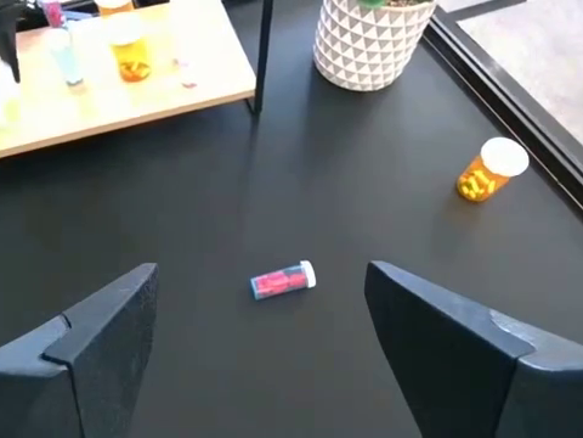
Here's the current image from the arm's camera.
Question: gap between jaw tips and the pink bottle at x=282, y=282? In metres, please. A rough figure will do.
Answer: 0.29

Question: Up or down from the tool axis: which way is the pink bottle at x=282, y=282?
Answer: down

